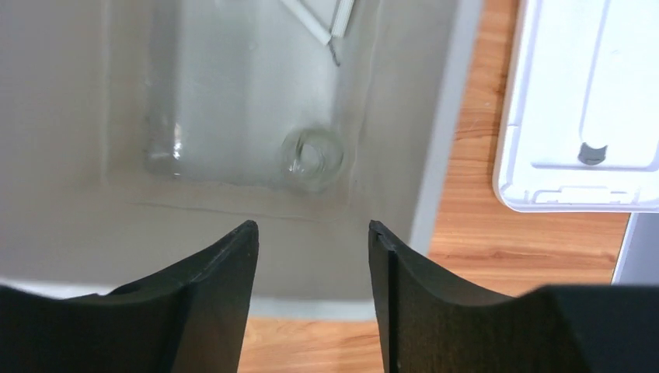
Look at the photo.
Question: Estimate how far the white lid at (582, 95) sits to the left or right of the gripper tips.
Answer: Should be 25.0 cm right.

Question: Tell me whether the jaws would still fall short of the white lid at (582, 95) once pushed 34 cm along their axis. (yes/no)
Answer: no

